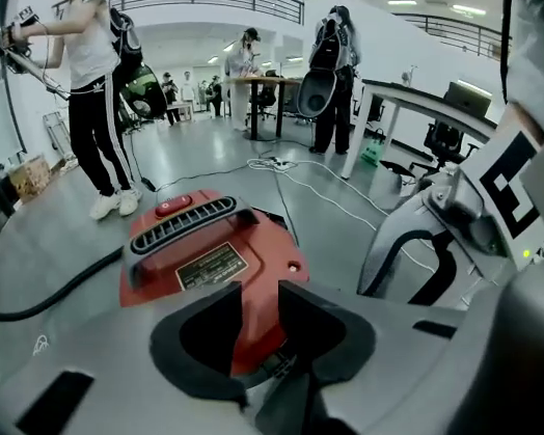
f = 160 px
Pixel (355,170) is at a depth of 56.4 inches.
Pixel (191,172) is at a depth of 47.8 inches.
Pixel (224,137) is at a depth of 81.6 inches.
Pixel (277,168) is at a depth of 51.3 inches.
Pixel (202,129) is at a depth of 100.7 inches.
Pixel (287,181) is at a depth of 46.0 inches.
